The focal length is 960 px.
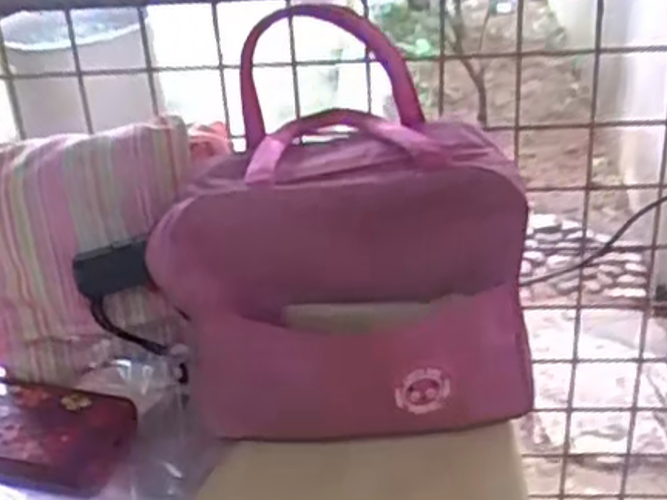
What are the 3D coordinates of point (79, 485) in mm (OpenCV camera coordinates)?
(-172, 160, 647)

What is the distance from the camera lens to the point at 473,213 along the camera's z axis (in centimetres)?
63.7

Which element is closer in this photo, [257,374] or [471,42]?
[257,374]

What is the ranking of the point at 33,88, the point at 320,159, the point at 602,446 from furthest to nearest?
the point at 602,446, the point at 33,88, the point at 320,159

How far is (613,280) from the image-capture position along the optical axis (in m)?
0.845

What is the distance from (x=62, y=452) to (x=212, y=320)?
0.515ft

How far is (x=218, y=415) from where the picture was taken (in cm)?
65.6

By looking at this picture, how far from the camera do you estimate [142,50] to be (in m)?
0.737

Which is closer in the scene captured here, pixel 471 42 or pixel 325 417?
pixel 325 417

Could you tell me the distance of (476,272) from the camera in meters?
0.664

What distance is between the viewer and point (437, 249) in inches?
25.31

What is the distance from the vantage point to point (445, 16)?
77.3 centimetres

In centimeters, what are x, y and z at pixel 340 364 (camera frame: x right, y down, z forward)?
(0.4, 7.5, 63.0)

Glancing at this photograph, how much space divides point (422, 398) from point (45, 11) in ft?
1.303

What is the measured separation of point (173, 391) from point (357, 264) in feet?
0.613

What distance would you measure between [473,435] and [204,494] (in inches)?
7.41

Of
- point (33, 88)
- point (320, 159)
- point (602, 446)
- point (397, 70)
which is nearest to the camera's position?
point (397, 70)

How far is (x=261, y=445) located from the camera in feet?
2.184

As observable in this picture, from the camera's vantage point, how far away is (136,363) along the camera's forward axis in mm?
723

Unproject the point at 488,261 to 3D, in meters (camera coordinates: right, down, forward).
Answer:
(0.106, 0.008, 0.663)

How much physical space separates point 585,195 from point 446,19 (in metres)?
0.185

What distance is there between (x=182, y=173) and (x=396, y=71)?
0.176m
